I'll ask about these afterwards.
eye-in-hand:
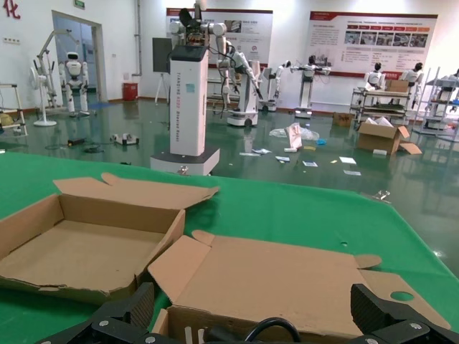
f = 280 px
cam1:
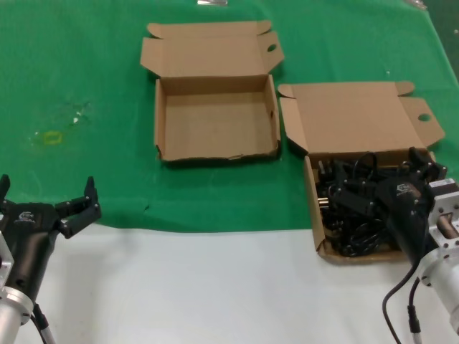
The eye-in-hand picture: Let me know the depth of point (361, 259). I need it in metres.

0.46 metres

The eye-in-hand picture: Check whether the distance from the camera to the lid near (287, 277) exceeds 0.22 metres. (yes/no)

yes

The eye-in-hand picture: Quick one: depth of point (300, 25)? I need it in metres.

5.88 metres

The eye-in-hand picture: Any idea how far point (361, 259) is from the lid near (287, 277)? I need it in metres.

0.16 metres

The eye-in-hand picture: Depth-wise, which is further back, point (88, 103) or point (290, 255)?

point (88, 103)

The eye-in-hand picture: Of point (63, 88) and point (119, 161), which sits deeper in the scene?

point (63, 88)

